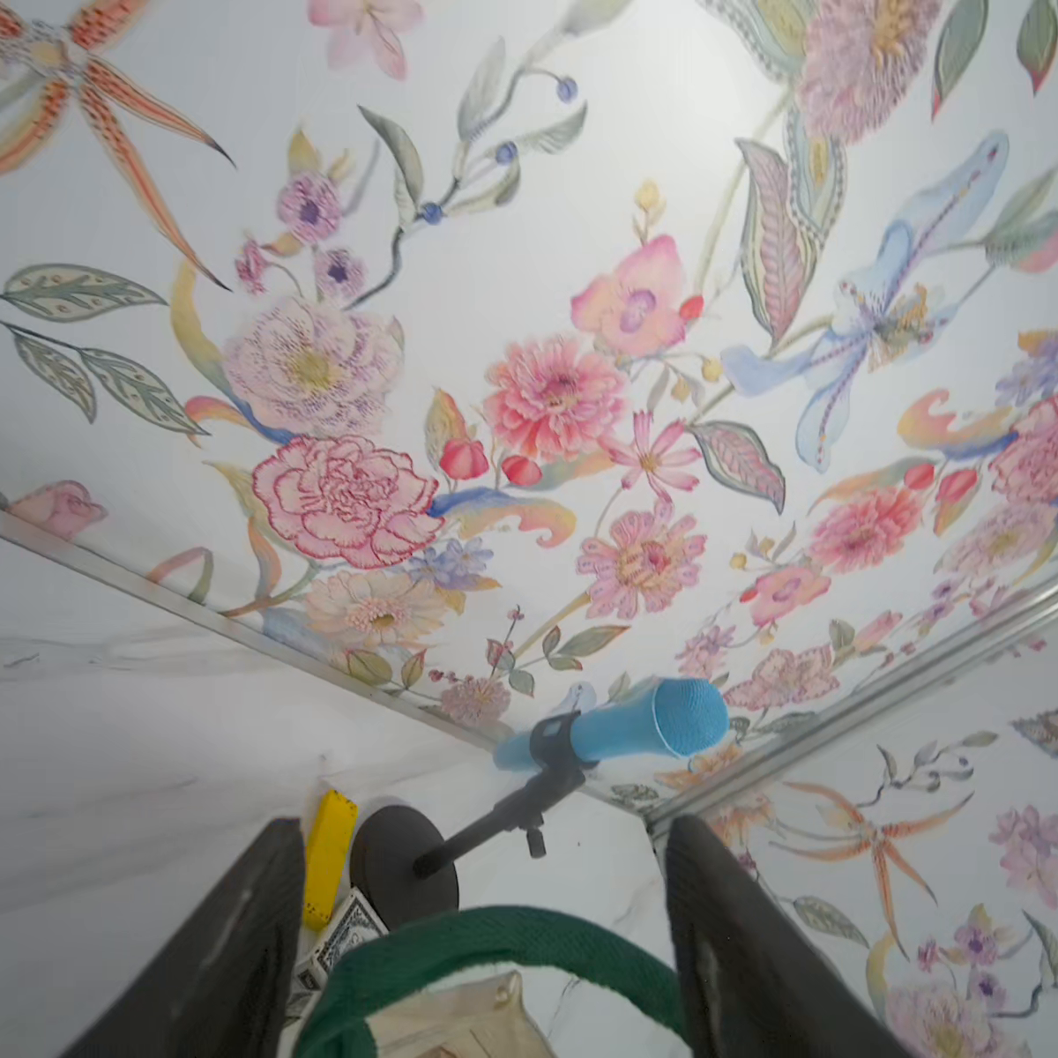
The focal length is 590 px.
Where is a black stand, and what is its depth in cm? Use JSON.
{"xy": [406, 857], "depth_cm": 49.3}
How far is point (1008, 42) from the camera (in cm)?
38.4
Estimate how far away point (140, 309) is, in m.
0.38
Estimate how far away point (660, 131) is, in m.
0.38
